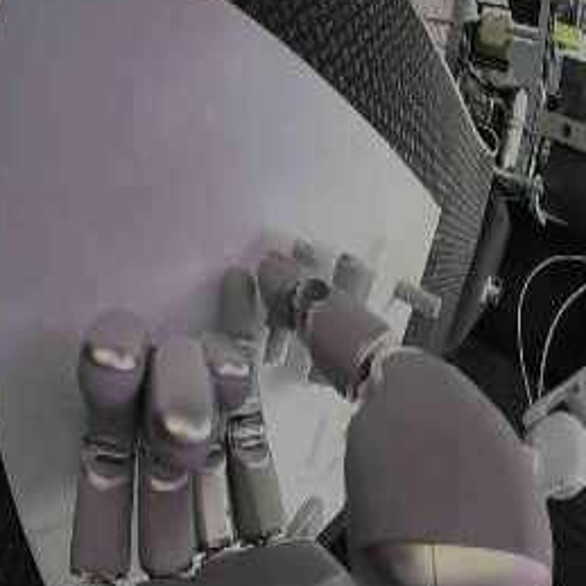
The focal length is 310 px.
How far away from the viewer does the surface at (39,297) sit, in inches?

2.9 inches

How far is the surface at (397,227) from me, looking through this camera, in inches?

9.9 inches

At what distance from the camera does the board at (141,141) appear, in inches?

3.5 inches

